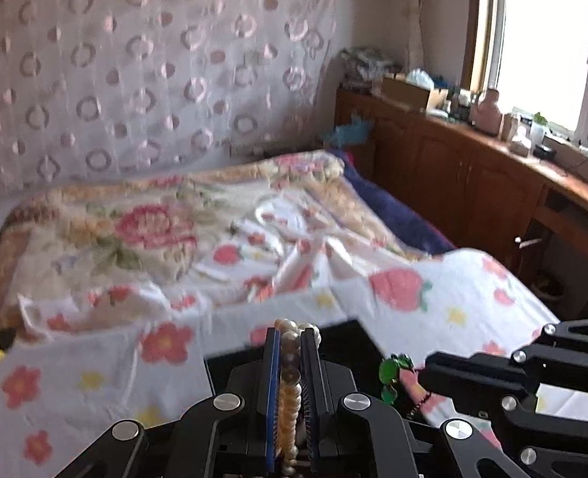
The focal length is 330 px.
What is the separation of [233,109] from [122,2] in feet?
3.204

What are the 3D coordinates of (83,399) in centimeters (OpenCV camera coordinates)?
(-19.0, 14.2, 22.5)

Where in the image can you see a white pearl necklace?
(290,395)

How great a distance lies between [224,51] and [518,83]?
1.717 m

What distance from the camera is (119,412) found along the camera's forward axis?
0.223m

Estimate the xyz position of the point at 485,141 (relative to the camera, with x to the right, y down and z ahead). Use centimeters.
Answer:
(86.2, -45.0, 125.8)

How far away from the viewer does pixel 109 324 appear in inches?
21.26

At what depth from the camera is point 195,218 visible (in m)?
1.005

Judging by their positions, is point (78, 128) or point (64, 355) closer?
point (64, 355)

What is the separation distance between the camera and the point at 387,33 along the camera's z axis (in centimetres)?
193.2

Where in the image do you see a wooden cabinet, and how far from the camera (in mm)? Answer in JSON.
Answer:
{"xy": [452, 160], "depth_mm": 1425}

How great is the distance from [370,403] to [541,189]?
1.373 meters

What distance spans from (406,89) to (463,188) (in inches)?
25.50

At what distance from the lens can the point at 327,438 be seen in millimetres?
69

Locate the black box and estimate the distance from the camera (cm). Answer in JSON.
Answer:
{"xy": [345, 342], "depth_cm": 25.8}

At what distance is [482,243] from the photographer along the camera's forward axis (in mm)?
1355

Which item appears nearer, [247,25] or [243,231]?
[243,231]

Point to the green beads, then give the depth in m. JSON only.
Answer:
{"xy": [396, 368], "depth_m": 0.150}

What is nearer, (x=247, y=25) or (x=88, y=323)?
(x=88, y=323)

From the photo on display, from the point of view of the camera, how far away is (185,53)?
1.582 meters

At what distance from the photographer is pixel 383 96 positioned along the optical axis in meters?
1.772
